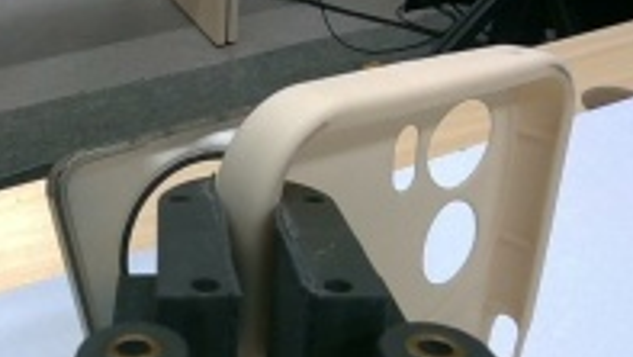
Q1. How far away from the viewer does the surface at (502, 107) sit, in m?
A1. ~0.192 meters

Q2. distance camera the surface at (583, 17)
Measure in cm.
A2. ~149.4 centimeters

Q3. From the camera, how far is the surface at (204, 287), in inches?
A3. ~3.2 inches

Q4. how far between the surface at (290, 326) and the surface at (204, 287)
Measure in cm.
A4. ~1.2 centimeters

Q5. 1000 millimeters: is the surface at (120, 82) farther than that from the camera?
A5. yes

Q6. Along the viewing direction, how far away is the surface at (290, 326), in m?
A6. ~0.087 meters

